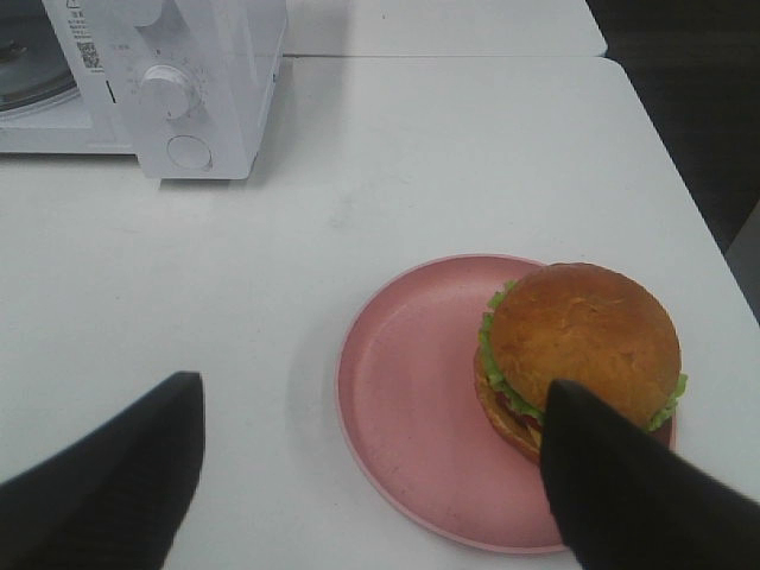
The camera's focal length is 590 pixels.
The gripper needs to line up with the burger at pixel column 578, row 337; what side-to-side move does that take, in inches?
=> right 4.2 in
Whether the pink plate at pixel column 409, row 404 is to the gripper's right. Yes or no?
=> yes
